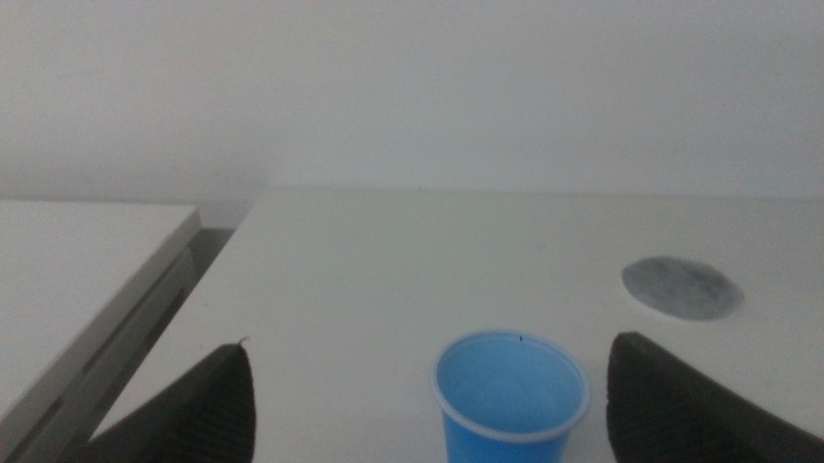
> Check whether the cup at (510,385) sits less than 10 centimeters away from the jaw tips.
No.
